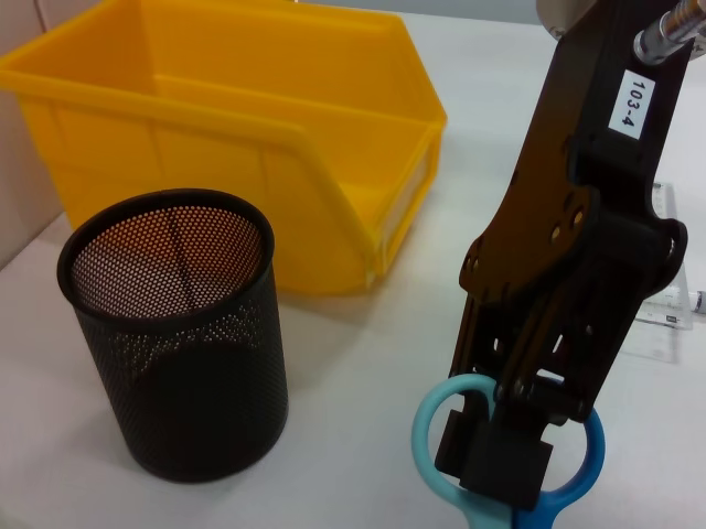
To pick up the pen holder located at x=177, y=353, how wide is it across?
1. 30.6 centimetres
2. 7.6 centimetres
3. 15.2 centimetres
2
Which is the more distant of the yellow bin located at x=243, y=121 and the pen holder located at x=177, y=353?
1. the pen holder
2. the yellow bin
2
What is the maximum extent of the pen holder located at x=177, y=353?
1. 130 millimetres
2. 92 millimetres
1
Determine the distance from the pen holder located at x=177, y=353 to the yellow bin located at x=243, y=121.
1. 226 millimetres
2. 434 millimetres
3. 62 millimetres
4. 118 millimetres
4
